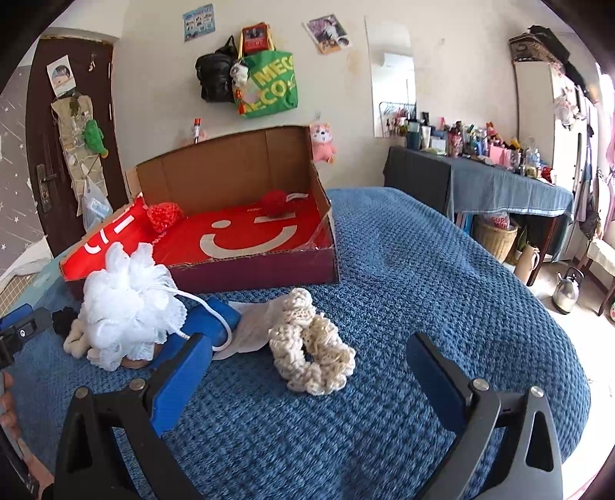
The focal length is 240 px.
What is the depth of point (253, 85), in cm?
91.2
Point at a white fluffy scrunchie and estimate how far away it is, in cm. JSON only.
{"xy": [300, 327], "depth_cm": 13.9}
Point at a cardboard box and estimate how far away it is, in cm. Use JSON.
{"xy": [216, 174], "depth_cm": 38.5}
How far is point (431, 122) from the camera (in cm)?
115.9
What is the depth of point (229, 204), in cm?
41.7
